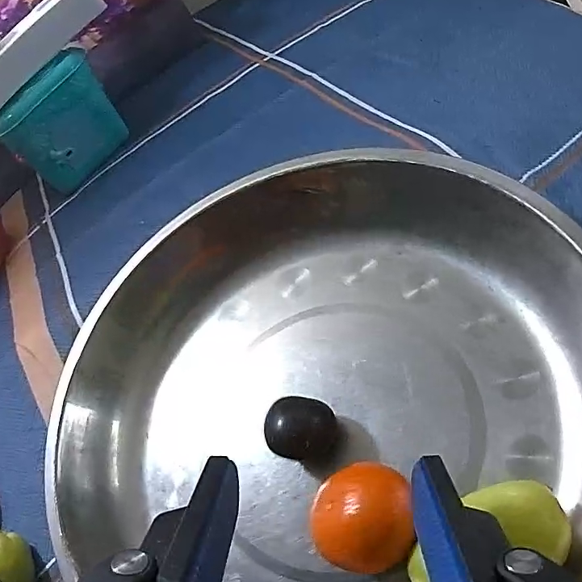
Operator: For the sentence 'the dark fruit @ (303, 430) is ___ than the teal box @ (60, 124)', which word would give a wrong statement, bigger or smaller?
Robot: Bigger.
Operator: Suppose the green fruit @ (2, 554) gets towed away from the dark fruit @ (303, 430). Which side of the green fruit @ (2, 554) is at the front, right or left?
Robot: Left.
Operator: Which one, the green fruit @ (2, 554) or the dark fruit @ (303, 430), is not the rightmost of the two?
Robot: The green fruit.
